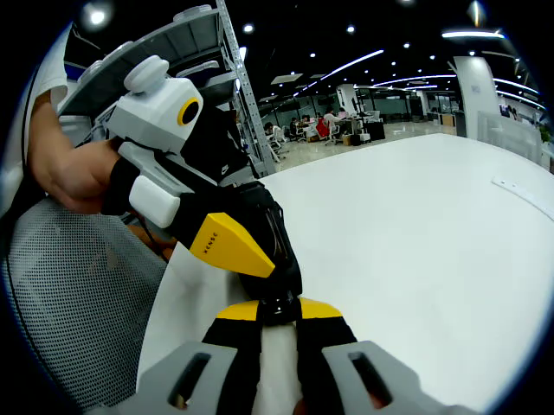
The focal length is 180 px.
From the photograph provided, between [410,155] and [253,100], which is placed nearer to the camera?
[410,155]

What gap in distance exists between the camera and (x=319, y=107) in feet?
17.936

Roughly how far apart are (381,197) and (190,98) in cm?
26.8

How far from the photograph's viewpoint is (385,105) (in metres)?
4.666

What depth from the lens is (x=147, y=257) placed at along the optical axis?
21.6cm

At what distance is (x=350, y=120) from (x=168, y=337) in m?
5.223

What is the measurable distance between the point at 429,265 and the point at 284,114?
652.5cm

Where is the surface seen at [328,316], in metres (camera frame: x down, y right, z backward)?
(0.052, 0.024, -0.081)

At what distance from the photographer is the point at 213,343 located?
59mm

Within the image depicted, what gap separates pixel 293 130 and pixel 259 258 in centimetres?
631.7

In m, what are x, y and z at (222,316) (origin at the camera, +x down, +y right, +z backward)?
(0.053, -0.030, -0.082)

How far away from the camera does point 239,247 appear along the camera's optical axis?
0.333 ft

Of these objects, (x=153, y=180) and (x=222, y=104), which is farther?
(x=222, y=104)

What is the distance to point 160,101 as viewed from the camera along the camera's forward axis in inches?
3.69

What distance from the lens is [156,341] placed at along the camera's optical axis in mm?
114

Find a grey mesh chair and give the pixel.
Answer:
[78,294]

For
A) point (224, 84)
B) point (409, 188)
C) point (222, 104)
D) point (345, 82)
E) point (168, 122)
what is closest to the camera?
point (168, 122)

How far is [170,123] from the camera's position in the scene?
113mm
